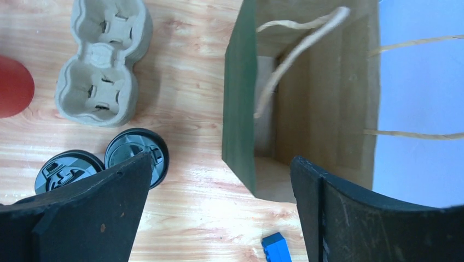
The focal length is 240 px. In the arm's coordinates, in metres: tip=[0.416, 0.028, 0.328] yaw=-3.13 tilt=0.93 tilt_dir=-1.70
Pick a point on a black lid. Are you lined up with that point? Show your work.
Black lid: pixel (73, 165)
Going straight down, the gripper lands at: (200, 145)
Gap right in the picture ≈ -0.173 m
Gap up in the picture ≈ -0.021 m
Picture right, in the arm's axes = (cos(yaw), sin(yaw)) = (cos(-3.13), sin(-3.13)) = (-1.000, -0.012)
Picture up, in the arm's axes = (-sin(yaw), cos(yaw)) = (0.012, -1.000)
Move = gap right * picture right + gap up * picture up = -0.173 * (-1.000, -0.012) + (-0.021) * (0.012, -1.000) = (0.173, 0.023) m
Goal = tip + move = (0.416, 0.028) + (0.173, 0.023) = (0.589, 0.051) m
Distance to move = sqrt(0.173^2 + 0.023^2) = 0.175 m
Lined up (within 0.02 m)? 0.175 >= 0.02, so no
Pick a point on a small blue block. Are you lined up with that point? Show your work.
Small blue block: pixel (274, 244)
Going straight down, the gripper lands at: (200, 145)
Gap right in the picture ≈ 0.140 m
Gap up in the picture ≈ -0.192 m
Picture right, in the arm's axes = (cos(yaw), sin(yaw)) = (cos(-3.13), sin(-3.13)) = (-1.000, -0.012)
Picture up, in the arm's axes = (-sin(yaw), cos(yaw)) = (0.012, -1.000)
Move = gap right * picture right + gap up * picture up = 0.140 * (-1.000, -0.012) + (-0.192) * (0.012, -1.000) = (-0.142, 0.190) m
Goal = tip + move = (0.416, 0.028) + (-0.142, 0.190) = (0.274, 0.218) m
Distance to move = sqrt((-0.142)^2 + 0.190^2) = 0.237 m
Lined up (within 0.02 m)? 0.237 >= 0.02, so no
